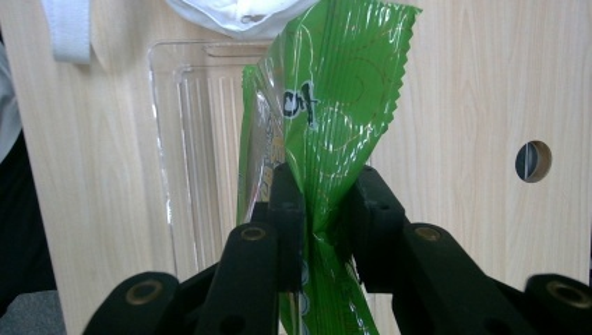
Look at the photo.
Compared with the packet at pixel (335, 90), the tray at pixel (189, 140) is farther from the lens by 211 millimetres.
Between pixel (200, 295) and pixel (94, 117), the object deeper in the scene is pixel (94, 117).
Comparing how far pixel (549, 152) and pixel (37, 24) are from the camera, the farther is pixel (549, 152).
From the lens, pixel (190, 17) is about 220 millimetres away.
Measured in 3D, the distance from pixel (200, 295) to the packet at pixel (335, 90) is 57 millimetres.
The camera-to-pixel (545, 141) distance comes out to 350 millimetres.
